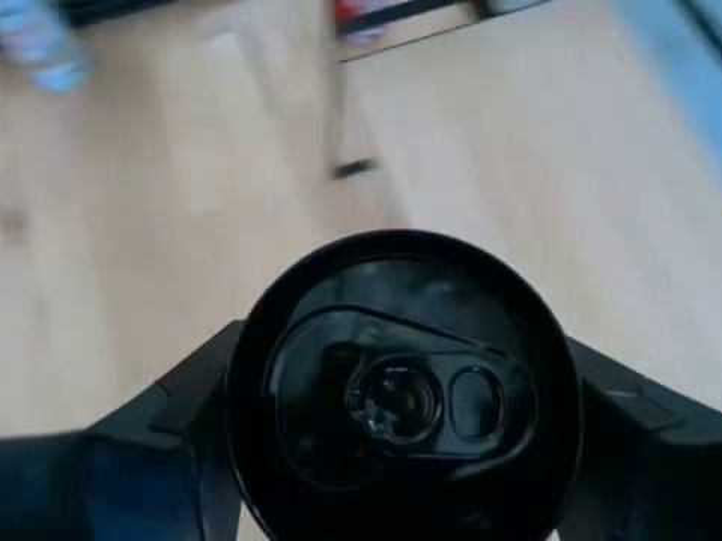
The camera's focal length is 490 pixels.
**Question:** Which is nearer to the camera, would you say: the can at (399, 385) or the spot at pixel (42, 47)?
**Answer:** Pretty sure it's the can at (399, 385).

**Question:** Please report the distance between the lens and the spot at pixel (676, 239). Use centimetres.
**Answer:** I'd say 29.5 cm.

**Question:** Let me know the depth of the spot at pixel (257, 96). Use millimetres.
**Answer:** It's roughly 479 mm from the lens.

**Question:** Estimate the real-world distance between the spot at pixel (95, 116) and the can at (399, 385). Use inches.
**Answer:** It's about 19.6 in.

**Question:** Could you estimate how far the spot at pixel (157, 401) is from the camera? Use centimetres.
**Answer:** Somewhere near 6.7 cm.

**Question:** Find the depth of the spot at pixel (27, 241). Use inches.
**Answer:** Its depth is about 16.5 in.

